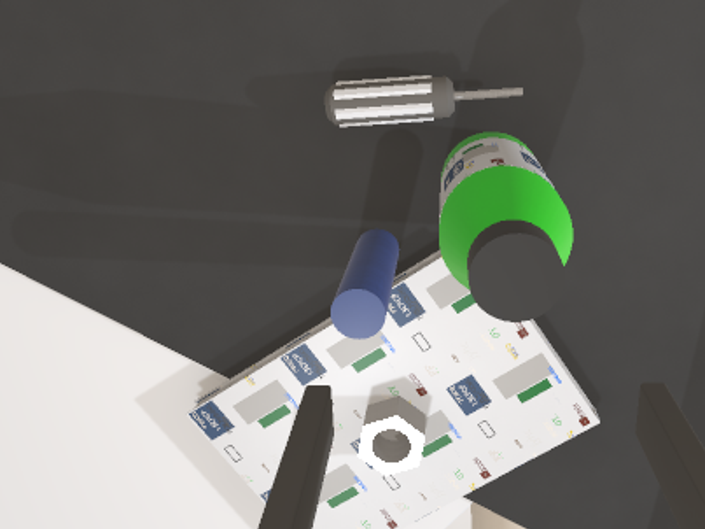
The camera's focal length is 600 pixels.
How far should the fingers shift up or down, in the wrist frame, to be in line with the screwdriver (millimetres)?
41mm up.
My fingers need to get to the bottle. Left or right, up or down, forward or back, by how much each (millimetres)?
11mm right; 15mm up; 70mm forward.
How far must you still advance to be level with point (226, 328) (millimetres)?
180mm.
Is the gripper more to the left than the screwdriver is?
No.
Hand frame: the nut's up/down offset from the tool axis (millimetres)?
145mm down.
Tell me the sideways offset of the nut relative to the end effector. (Unit: millimetres)
34mm left.
Compute the distance between the fingertips and the cylinder. (Unit: millimetres)
121mm.
Quick check: point (235, 35) or the book, which is closer to the claw?
The book.
